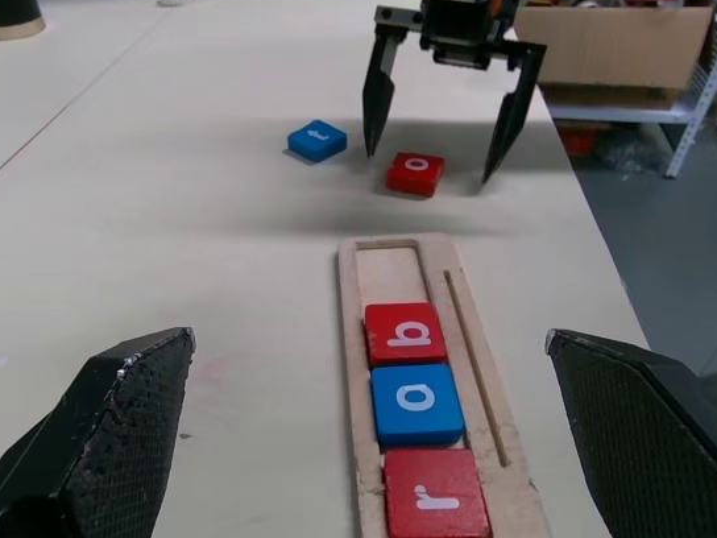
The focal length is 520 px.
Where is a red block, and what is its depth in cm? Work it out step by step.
Location: (434, 491)
Edges: (386, 500), (483, 495)
Apparent size = √((483 - 386)² + (500 - 495)²) = 97 px
Real size ≈ 3.2 cm
Depth = focal length · real size / apparent size = 520 · 3.2 / 97 = 17.2 cm
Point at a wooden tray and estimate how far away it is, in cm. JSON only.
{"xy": [405, 268], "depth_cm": 26.3}
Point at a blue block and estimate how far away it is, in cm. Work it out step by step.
Location: (417, 400)
Edges: (374, 409), (459, 402)
Apparent size = √((459 - 374)² + (409 - 402)²) = 85 px
Real size ≈ 3.2 cm
Depth = focal length · real size / apparent size = 520 · 3.2 / 85 = 19.6 cm
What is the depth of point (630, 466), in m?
0.076
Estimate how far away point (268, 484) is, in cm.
18.3
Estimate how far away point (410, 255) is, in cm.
27.1
